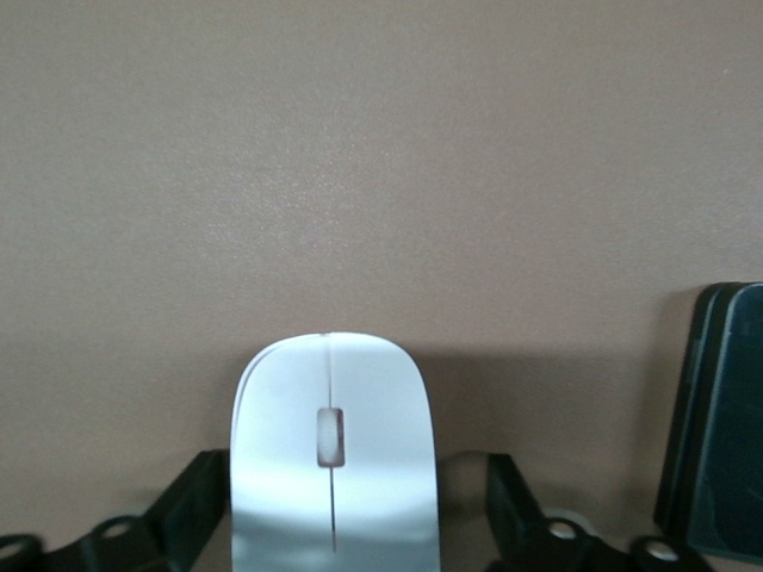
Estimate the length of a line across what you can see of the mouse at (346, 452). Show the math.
Physical span ≈ 5.8 cm
Edge pixels: (230, 452), (434, 452)
Span in pixels = 434 - 230 = 204 px
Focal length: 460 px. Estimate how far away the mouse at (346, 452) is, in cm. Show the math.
Depth = focal length · physical span / span in pixels = 460 · 5.8 / 204 = 13.1 cm
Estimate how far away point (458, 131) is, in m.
0.15
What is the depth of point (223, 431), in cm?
14.5
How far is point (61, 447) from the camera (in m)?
0.14
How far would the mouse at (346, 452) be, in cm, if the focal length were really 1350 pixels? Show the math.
Depth = focal length · physical span / span in pixels = 1350 · 5.8 / 204 = 38.4 cm
